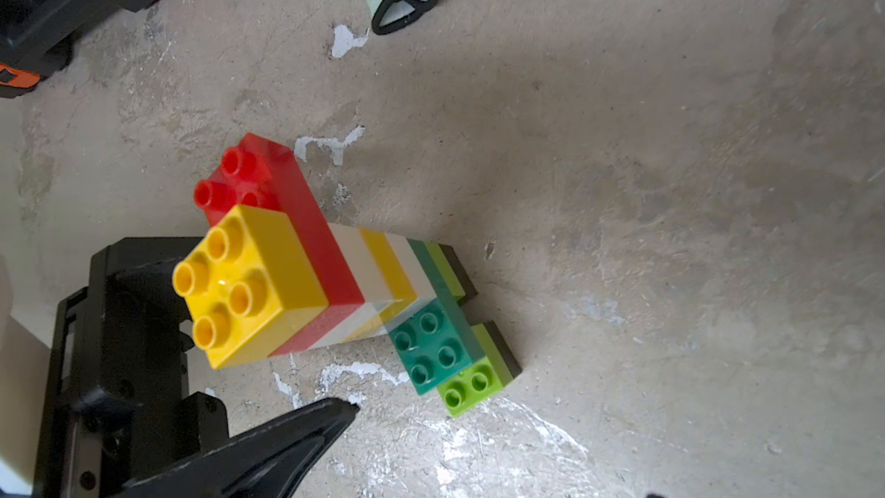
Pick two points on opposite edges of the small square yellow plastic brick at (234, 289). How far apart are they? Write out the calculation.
Physical size ≈ 3.6 cm
Opposite edges: (189, 311), (305, 255)
Apparent size = √((305 − 189)² + (311 − 255)²) = 129 px
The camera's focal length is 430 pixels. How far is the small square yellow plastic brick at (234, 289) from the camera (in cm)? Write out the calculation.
Distance from the camera = focal length × physical size / apparent size = 430 × 3.6 / 129 = 12.0 cm
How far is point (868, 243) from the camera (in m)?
0.175
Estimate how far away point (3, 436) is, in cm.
13.5
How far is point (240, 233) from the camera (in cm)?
12.0
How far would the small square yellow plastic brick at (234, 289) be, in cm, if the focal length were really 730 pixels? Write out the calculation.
Distance from the camera = focal length × physical size / apparent size = 730 × 3.6 / 129 = 20.4 cm
